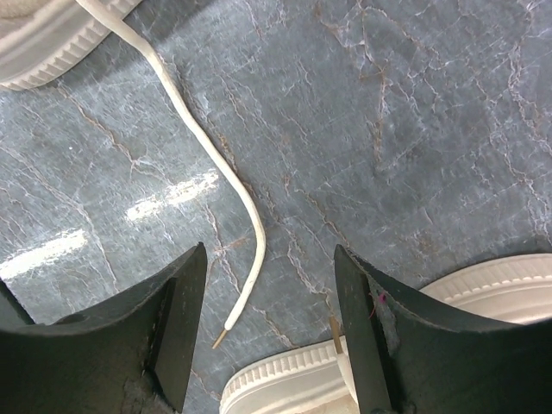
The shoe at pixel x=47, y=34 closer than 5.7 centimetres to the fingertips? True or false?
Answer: false
